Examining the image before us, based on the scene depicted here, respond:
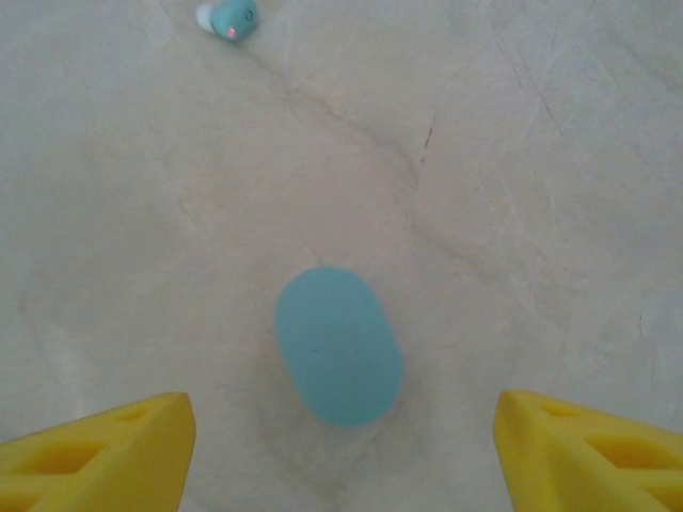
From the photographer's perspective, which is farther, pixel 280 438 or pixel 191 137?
pixel 191 137

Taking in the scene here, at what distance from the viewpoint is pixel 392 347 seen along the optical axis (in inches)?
5.92

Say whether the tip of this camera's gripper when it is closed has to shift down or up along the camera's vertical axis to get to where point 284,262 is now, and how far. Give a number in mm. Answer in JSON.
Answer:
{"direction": "up", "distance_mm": 33}

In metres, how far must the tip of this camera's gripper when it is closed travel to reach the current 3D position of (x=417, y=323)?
0.090

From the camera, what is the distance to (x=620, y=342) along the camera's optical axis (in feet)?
0.571

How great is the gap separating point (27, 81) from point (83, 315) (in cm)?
11.6

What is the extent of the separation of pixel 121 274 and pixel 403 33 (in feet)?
0.561

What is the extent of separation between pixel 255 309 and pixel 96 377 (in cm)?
7.1

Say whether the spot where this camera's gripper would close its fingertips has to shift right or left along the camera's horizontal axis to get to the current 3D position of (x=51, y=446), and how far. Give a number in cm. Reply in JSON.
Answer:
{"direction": "left", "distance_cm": 4.9}

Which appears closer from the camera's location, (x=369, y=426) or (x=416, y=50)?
(x=369, y=426)

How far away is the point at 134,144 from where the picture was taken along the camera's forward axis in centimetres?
19.1

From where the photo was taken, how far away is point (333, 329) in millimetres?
152

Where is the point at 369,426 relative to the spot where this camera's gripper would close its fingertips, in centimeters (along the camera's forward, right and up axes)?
(7.6, 1.2, -3.3)

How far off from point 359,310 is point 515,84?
13.2 cm

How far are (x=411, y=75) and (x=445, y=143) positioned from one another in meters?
0.037

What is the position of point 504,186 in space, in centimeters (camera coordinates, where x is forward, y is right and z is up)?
(18.6, 7.5, 3.2)

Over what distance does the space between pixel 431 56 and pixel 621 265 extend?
0.417 feet

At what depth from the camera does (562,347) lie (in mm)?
174

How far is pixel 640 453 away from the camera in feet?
0.227

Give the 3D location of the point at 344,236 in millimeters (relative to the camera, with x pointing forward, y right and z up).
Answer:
(183, 3, 9)

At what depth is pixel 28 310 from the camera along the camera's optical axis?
0.178m

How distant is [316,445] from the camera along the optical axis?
0.168m

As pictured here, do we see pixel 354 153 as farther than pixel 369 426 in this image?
Yes

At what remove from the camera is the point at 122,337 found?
176 millimetres

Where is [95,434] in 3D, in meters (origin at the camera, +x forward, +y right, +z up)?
(0.072, -0.042, -0.031)
